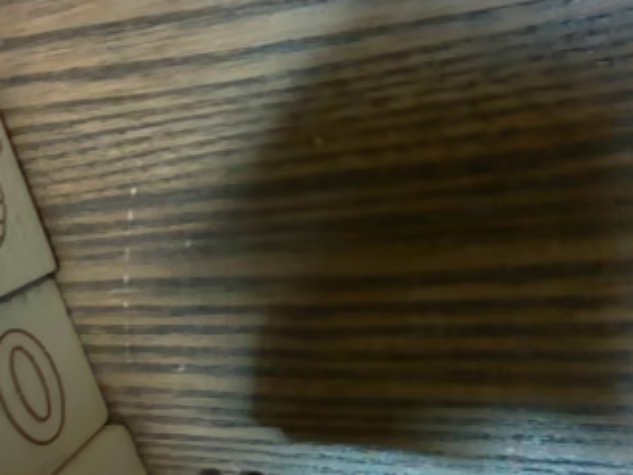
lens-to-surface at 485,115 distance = 3 inches
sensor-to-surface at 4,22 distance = 4 inches
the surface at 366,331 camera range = 4 inches
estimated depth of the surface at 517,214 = 4 inches
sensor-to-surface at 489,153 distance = 3 inches
